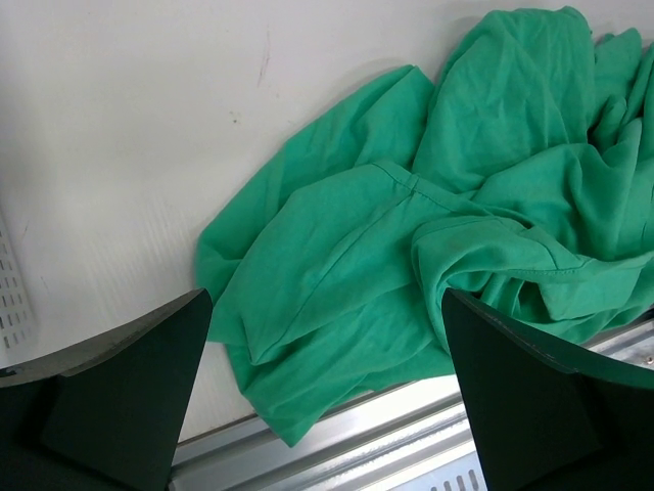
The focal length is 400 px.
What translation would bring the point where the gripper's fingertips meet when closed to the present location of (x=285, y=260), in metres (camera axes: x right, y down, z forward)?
(-0.025, -0.012, 0.096)

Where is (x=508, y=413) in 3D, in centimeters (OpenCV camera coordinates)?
(4.4, 3.9, 9.7)

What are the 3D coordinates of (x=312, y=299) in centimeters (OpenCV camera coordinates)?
(-1.0, 2.8, 24.1)

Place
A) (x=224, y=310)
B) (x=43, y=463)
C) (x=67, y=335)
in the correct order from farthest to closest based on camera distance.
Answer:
(x=67, y=335), (x=224, y=310), (x=43, y=463)

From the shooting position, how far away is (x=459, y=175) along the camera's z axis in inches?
10.27

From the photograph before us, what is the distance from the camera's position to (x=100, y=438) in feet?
0.27

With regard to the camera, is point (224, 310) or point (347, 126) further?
point (347, 126)

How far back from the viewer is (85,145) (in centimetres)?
27.0

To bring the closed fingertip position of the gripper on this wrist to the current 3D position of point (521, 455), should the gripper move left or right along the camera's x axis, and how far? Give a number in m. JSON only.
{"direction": "right", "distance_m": 0.045}

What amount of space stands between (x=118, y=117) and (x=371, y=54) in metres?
0.19

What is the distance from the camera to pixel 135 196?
0.28 meters

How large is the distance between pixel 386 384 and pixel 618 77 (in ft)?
0.96

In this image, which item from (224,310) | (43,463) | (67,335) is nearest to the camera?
(43,463)

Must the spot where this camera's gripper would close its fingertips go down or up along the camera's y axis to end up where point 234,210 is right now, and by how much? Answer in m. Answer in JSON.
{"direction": "up", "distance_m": 0.046}

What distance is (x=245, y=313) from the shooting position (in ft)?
0.79

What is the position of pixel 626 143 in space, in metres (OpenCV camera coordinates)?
(0.193, -0.070, 0.257)

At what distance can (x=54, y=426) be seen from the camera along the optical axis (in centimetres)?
6.7

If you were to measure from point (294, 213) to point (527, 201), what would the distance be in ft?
0.49

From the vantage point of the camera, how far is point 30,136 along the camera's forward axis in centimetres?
26.4

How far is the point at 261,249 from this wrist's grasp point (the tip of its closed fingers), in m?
0.11

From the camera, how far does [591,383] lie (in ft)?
0.22

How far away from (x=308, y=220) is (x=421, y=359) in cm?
12.3

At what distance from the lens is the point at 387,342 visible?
26.1 cm

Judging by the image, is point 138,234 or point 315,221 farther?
point 138,234

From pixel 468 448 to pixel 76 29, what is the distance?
41.5 cm

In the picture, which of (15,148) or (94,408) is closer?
(94,408)
